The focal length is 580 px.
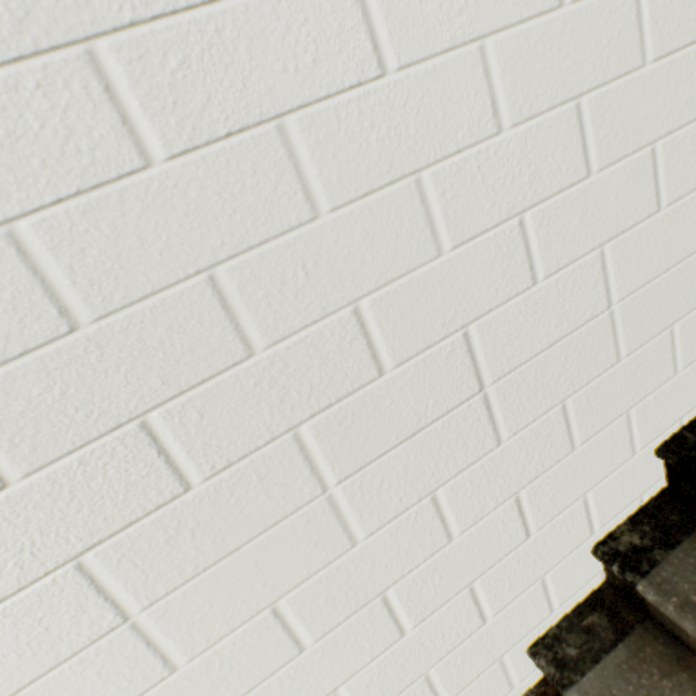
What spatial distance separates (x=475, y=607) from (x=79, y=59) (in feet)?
4.66

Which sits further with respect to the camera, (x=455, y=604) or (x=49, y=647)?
(x=455, y=604)

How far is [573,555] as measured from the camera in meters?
1.59

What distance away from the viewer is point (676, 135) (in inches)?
49.6

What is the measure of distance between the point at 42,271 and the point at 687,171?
4.46ft

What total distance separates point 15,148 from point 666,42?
4.04ft

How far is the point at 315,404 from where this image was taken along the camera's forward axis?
43.8 inches

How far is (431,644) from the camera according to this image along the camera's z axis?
4.78ft

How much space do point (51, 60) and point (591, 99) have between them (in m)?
0.95

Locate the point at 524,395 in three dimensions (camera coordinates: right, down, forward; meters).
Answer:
(0.42, 0.11, 1.32)

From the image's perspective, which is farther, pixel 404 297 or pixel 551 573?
pixel 551 573

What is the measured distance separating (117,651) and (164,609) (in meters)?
0.10

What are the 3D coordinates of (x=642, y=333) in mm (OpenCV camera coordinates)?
(775, -38, 1424)

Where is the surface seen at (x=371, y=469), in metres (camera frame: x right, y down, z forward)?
(0.06, 0.25, 1.21)

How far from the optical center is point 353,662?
1364 millimetres

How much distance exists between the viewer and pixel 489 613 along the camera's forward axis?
59.7 inches

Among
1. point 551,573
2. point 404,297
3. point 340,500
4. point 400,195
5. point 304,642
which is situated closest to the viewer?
point 400,195

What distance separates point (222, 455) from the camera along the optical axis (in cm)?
107

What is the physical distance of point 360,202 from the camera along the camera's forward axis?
40.2 inches

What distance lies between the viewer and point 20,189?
0.84 metres

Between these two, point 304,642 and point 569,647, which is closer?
point 304,642

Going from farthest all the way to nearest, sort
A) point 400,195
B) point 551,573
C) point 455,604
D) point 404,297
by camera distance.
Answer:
1. point 551,573
2. point 455,604
3. point 404,297
4. point 400,195

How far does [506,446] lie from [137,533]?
79 cm
